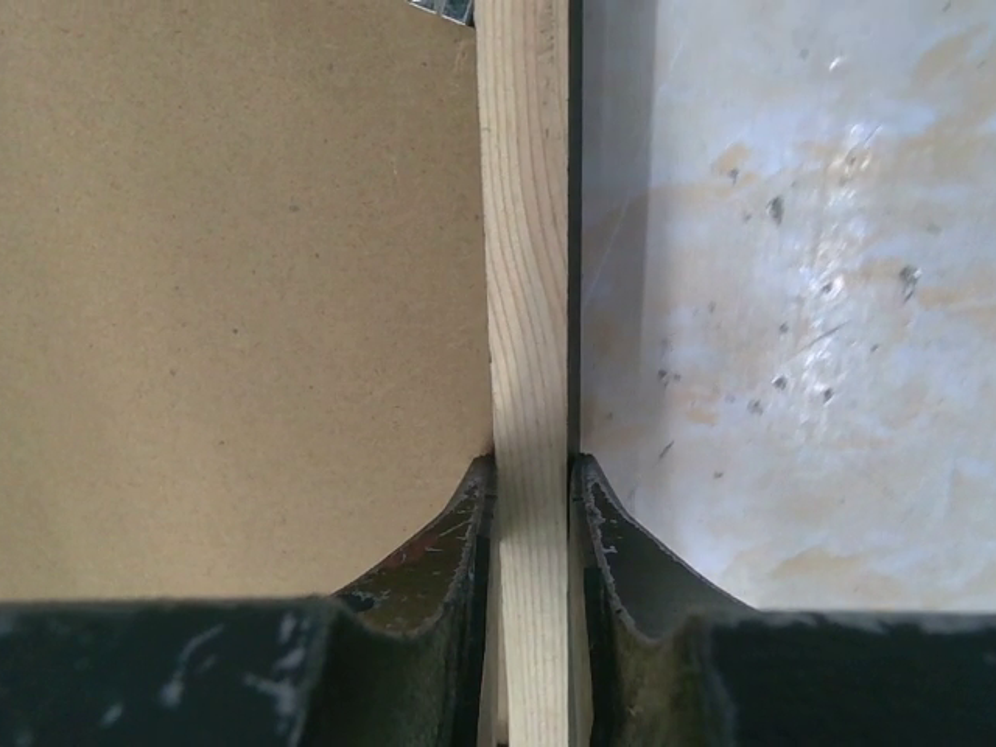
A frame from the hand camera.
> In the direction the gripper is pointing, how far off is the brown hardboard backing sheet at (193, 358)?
2.1 centimetres
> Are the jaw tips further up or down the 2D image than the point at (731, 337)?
down
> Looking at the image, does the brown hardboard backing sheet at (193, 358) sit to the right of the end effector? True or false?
false
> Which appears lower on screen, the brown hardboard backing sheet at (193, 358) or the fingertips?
the fingertips
